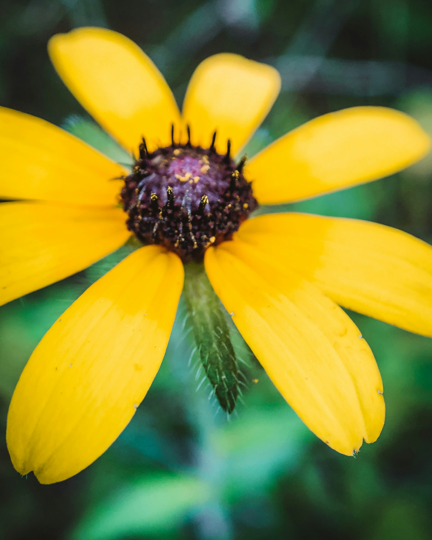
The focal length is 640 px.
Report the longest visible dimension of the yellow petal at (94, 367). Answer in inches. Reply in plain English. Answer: close to 1.1 inches
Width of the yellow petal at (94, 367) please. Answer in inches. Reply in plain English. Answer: 0.5 inches or so.
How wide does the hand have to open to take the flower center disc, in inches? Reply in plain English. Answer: I'd say 0.6 inches.
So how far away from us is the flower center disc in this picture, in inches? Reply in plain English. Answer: Around 3.0 inches.
